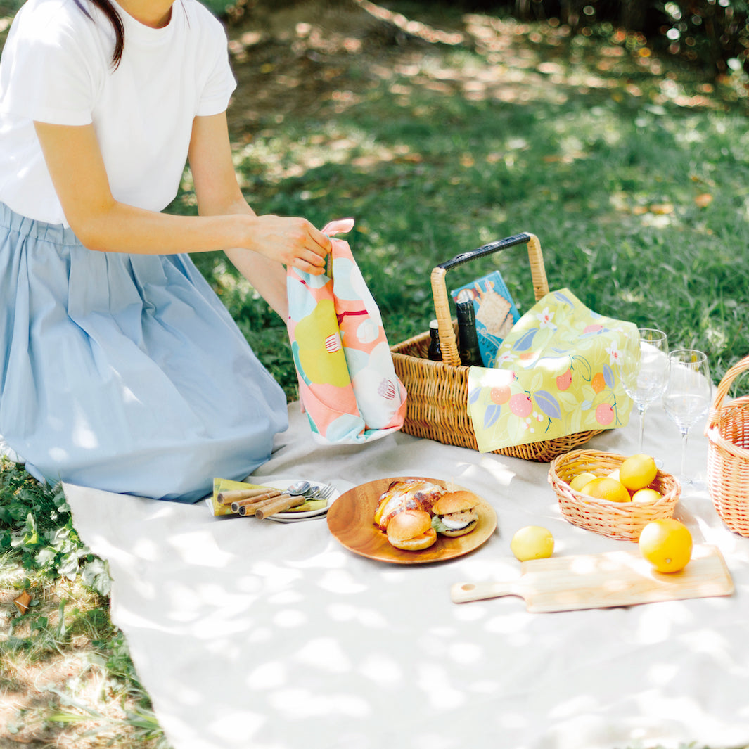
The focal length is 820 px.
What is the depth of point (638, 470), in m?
2.223
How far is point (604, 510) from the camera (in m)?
2.158
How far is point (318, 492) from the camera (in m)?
2.453
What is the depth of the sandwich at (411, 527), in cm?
211.3
